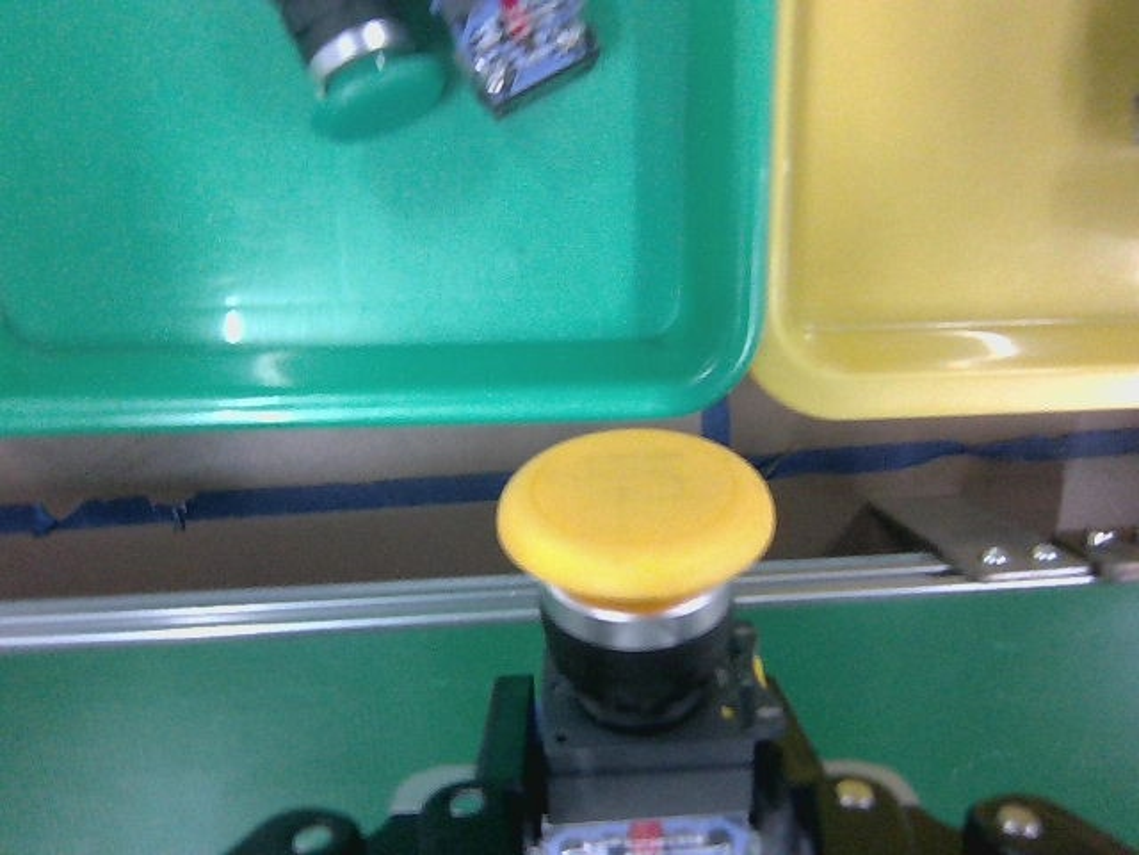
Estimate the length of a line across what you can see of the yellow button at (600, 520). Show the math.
Physical size ≈ 4.1 cm
Opposite edges: (499, 520), (773, 520)
Size in pixels = 773 - 499 = 274 px
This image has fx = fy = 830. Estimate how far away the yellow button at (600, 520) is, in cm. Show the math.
Depth = focal length × physical size / size in pixels = 830 × 4.1 / 274 = 12.4 cm
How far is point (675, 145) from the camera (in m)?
0.251
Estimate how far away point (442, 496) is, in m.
0.280
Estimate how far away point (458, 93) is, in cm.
24.6
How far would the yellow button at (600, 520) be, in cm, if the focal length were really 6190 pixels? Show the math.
Depth = focal length × physical size / size in pixels = 6190 × 4.1 / 274 = 92.6 cm
